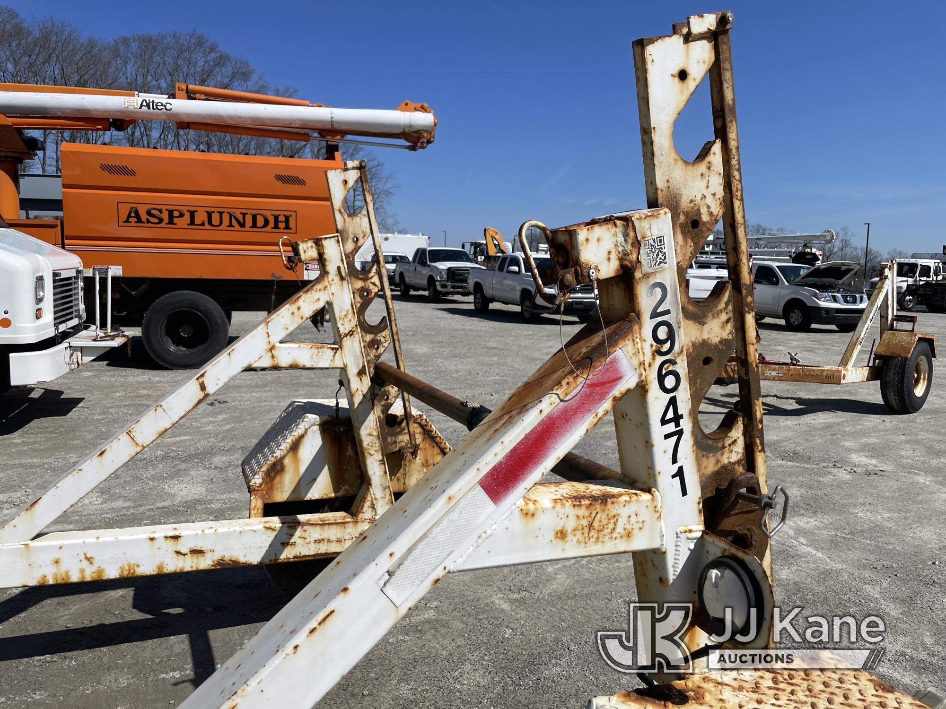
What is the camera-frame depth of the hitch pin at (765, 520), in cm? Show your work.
Edge pixels: (741, 490), (774, 536)
Physical span parallel to the image plane ≈ 13.6 cm
Apparent span = √((774 − 741)² + (536 − 490)²) = 57 px
Focal length ≈ 730 px
Distance from the camera = focal length × physical span / apparent span = 730 × 13.6 / 57 = 174.2 cm
